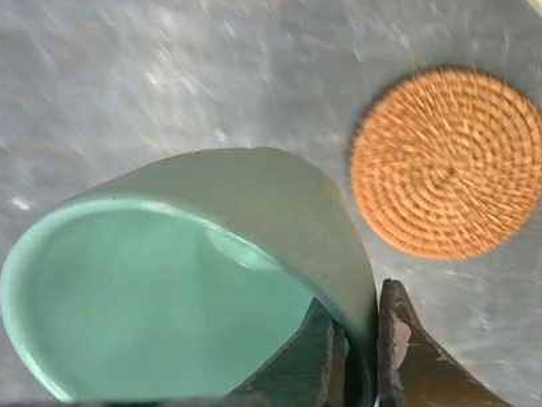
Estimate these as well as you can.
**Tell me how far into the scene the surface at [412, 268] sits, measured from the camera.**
about 299 mm

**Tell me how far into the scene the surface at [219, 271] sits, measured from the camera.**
about 175 mm

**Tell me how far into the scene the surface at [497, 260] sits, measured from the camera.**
about 294 mm

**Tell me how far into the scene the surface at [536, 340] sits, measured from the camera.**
about 308 mm

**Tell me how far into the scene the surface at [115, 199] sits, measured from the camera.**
about 110 mm

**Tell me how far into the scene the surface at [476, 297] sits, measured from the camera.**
about 302 mm

